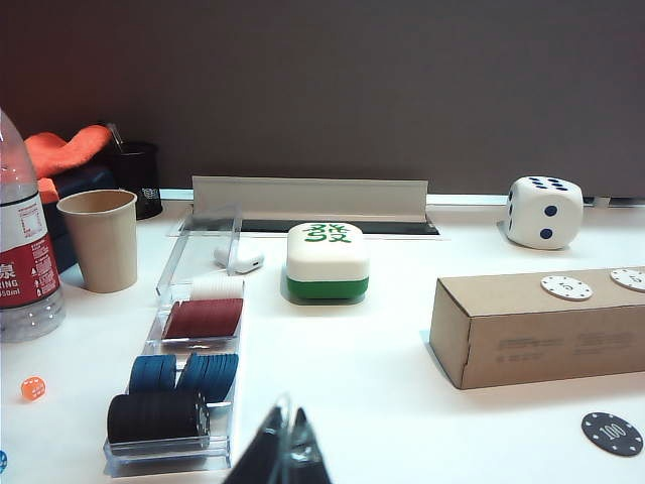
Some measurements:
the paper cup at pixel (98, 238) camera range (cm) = 46.0
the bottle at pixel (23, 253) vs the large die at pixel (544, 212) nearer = bottle
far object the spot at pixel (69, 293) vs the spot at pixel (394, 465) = spot at pixel (69, 293)
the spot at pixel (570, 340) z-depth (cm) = 36.6
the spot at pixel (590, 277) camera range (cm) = 40.4
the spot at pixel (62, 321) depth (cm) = 43.6
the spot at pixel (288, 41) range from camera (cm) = 65.5
